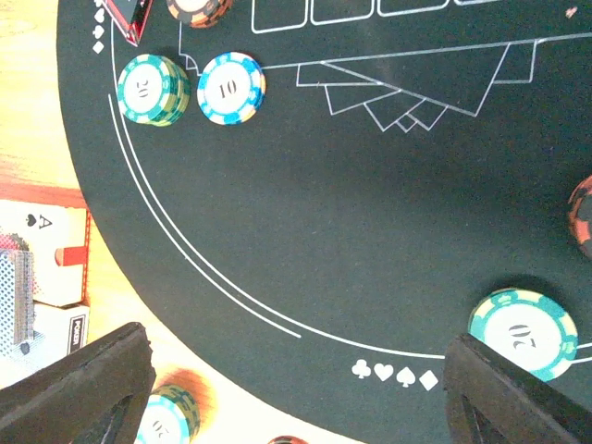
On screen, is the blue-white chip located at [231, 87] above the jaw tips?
yes
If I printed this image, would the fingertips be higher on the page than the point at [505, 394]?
yes
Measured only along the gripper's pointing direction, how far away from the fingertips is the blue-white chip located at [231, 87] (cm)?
14.3
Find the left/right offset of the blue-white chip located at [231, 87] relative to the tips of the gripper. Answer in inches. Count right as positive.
-1.6
